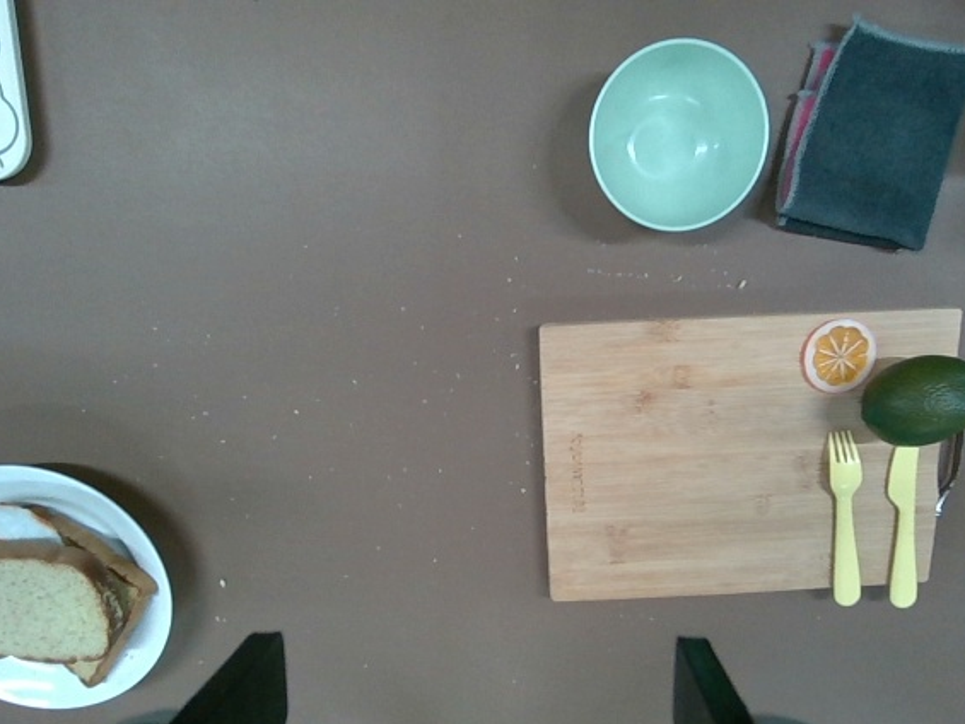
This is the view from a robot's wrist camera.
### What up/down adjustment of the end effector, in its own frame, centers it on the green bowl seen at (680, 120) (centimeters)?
Move the gripper 23.0 centimeters up.

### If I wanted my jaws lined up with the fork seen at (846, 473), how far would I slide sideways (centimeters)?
26.7 centimeters right, more or less.

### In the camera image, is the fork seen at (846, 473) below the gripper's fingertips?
No.

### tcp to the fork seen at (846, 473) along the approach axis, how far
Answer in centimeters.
35.8 centimeters along the approach axis.

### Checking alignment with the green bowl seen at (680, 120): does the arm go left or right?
Easy: right.

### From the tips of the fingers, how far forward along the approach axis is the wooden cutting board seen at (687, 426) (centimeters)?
36.3 centimeters or so.

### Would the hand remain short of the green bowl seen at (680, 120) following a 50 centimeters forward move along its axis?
no

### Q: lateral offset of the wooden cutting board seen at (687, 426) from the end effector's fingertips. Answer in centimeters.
Estimate: 13.9 centimeters right.

